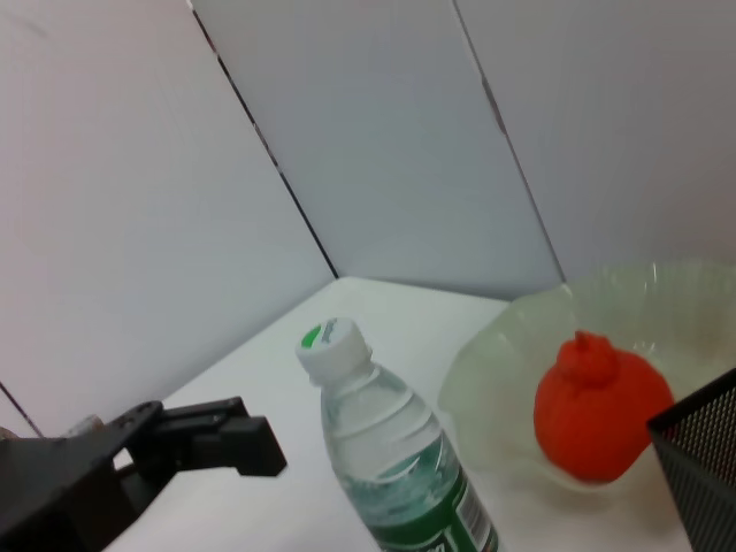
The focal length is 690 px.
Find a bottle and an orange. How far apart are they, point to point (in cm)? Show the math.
Bottle: pixel (390, 455), depth ≈ 33.3 cm
Orange: pixel (599, 401), depth ≈ 39.9 cm
Offset across the image ≈ 12.1 cm
Depth offset = 39.9 − 33.3 = 6.6 cm
Total distance = √(offset across the image² + depth offset²) = √(12.1² + 6.6²) = 13.8 cm
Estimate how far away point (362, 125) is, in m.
0.703
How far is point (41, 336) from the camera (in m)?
0.789
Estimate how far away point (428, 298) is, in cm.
75.9
